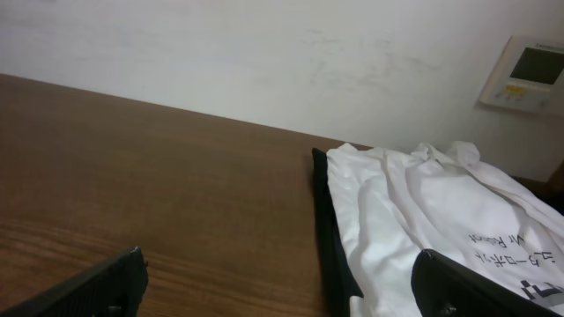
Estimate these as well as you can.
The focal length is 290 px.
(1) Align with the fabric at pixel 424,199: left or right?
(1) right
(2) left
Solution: (1)
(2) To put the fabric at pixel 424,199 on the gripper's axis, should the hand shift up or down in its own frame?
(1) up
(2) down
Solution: (2)
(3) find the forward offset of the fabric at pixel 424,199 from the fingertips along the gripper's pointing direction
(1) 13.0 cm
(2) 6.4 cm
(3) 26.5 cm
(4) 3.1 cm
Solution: (3)
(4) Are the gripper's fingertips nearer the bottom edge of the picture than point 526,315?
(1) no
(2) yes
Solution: (1)
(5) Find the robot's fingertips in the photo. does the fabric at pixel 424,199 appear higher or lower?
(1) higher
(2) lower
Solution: (1)
